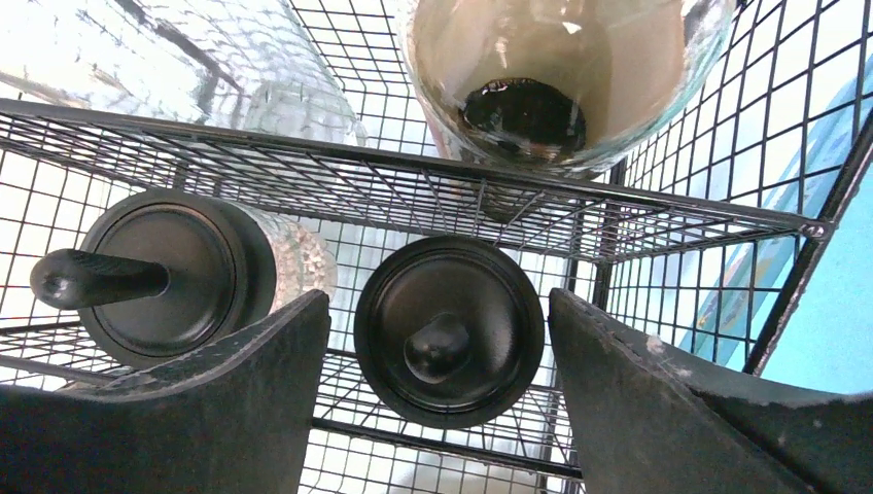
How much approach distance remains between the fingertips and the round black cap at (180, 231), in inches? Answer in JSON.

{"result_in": 0.7}

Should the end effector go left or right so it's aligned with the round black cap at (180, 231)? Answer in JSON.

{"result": "left"}

